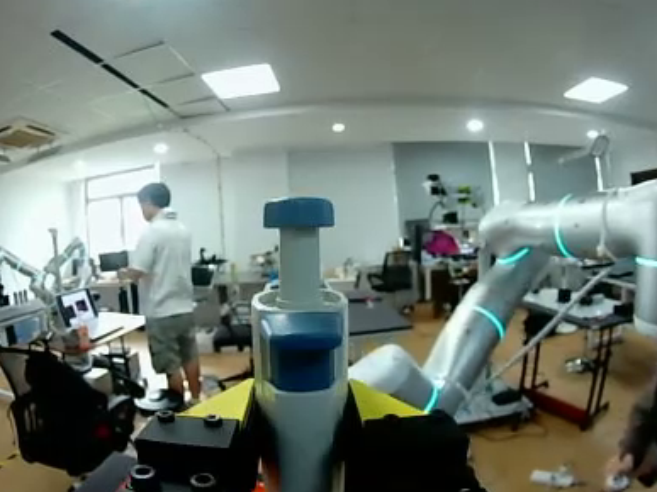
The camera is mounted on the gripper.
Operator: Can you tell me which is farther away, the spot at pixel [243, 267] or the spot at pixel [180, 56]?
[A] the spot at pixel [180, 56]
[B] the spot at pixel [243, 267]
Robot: B
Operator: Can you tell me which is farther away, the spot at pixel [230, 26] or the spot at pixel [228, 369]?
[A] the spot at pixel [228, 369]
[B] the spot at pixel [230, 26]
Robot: A
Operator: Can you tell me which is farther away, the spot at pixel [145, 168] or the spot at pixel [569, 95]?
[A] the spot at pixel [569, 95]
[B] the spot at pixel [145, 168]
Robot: B
